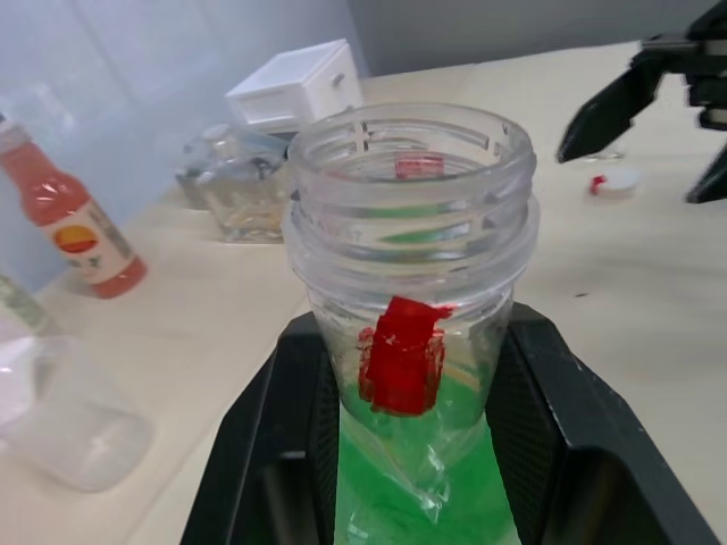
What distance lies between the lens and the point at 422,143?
0.241ft

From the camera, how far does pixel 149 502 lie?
30.0 centimetres

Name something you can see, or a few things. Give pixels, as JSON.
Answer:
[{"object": "juice bottle", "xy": [412, 217]}]

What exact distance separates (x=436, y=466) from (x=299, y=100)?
584 mm

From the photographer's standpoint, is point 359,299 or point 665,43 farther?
point 665,43

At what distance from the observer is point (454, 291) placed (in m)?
0.062

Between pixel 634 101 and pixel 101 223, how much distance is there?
494 millimetres

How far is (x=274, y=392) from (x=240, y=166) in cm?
44.2

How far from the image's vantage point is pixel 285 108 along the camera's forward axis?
2.003ft

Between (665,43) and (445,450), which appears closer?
(445,450)

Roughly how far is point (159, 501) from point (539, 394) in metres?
0.319

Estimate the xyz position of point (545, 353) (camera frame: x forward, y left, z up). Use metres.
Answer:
(0.067, -0.027, -0.013)

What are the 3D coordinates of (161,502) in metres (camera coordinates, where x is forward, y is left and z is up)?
(0.297, 0.136, -0.157)

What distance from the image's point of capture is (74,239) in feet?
1.502

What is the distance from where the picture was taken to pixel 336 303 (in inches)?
2.57

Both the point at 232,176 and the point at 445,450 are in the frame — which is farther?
the point at 232,176

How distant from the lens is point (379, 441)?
3.07 inches

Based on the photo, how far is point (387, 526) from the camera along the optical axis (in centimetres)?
9.4
